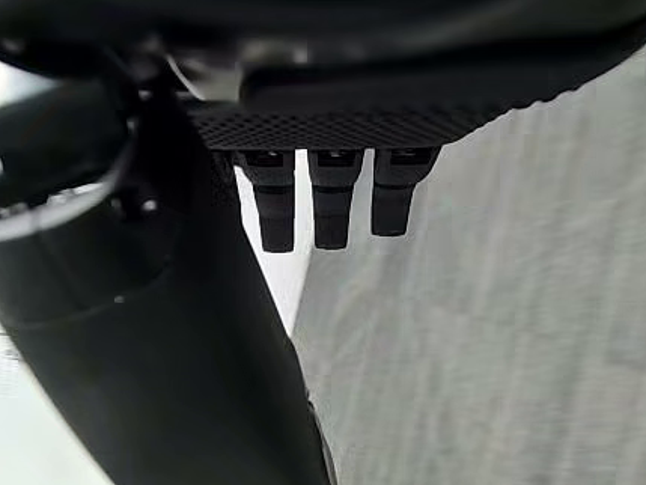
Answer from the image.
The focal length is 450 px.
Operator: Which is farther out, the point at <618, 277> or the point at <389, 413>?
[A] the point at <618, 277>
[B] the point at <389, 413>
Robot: B
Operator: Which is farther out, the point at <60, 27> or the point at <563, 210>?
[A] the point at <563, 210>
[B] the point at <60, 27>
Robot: A
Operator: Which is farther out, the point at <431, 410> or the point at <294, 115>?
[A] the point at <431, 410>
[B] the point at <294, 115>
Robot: A
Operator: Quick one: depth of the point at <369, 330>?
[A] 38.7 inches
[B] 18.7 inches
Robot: A
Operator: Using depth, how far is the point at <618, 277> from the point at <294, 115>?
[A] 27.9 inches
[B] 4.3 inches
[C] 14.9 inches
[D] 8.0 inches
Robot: A
